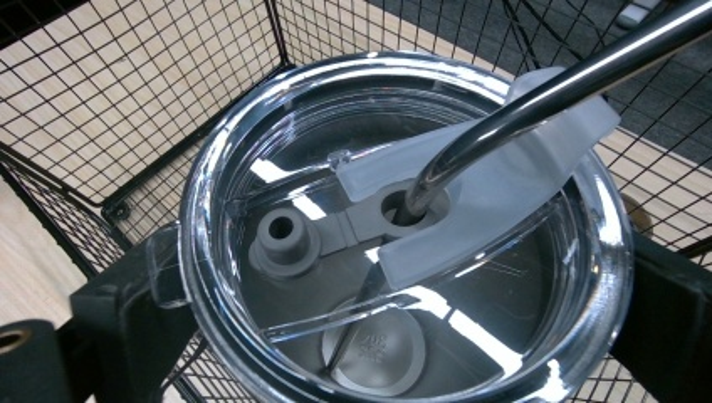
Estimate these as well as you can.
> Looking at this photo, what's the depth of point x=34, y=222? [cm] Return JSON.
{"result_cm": 27.8}
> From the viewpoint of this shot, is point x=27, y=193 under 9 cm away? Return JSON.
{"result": false}
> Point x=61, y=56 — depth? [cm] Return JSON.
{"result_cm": 36.6}
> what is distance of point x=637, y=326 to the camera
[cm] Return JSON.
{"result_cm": 6.7}
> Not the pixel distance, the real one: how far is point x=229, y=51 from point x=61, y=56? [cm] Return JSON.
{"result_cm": 17.3}
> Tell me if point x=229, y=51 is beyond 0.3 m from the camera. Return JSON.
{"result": true}
